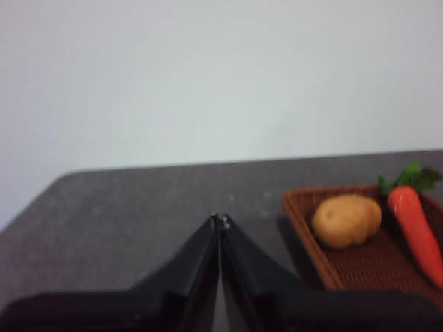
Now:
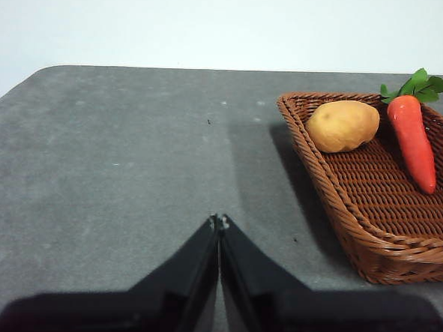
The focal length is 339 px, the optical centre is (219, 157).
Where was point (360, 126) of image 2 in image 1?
[362, 221]
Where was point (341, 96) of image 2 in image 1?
[341, 189]
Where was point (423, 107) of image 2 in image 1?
[421, 196]
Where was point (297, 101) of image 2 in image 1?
[300, 198]
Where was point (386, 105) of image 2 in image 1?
[385, 196]
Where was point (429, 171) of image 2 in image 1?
[435, 264]
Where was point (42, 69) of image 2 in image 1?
[61, 177]
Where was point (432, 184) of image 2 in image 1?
[441, 277]
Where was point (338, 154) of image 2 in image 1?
[346, 249]
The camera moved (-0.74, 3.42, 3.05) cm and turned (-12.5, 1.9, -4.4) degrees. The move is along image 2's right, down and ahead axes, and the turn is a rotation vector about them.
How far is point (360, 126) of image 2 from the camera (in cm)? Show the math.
Same point in image 1: (362, 221)
Lens distortion: small
With the camera's turn undone = (362, 221) rotated by (12.5, -1.9, 4.4) degrees = (344, 156)
Shift in y = 156 - 126 = 30 px
Pixels from centre = 156 - 157 = -1 px
Depth = (focal length × move down - pixels from centre × move ahead) / shift = (339 × 3.42 - (-1) × 3.05) / 30 = (1159.38 - (-3.05)) / 30 = 1162.43 / 30 = 38.7 cm
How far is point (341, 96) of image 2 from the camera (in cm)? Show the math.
Same point in image 1: (341, 189)
Lens distortion: small
With the camera's turn undone = (341, 189) rotated by (12.5, -1.9, 4.4) degrees = (329, 124)
Shift in y = 124 - 96 = 28 px
Pixels from centre = 124 - 157 = -33 px
Depth = (focal length × move down - pixels from centre × move ahead) / shift = (339 × 3.42 - (-33) × 3.05) / 28 = (1159.38 - (-100.65)) / 28 = 1260.03 / 28 = 45.0 cm
